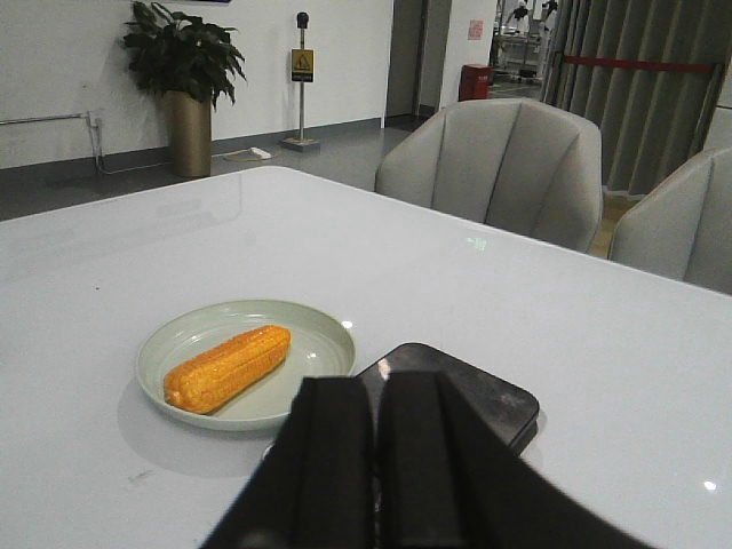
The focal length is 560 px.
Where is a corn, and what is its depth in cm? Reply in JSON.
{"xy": [227, 366], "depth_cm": 47.1}
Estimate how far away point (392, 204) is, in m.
1.037
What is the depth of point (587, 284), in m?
0.771
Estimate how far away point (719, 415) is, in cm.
52.3
